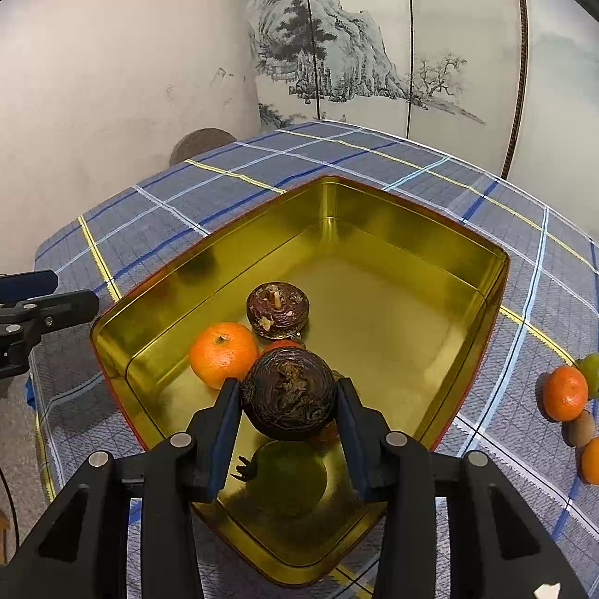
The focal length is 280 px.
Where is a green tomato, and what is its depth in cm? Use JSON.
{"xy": [288, 479], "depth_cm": 10.2}
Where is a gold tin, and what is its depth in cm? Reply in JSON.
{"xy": [464, 317], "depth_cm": 18.3}
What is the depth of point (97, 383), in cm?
17.2
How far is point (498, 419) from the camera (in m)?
0.131
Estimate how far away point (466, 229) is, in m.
0.173
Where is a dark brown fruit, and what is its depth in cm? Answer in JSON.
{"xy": [278, 307], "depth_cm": 17.2}
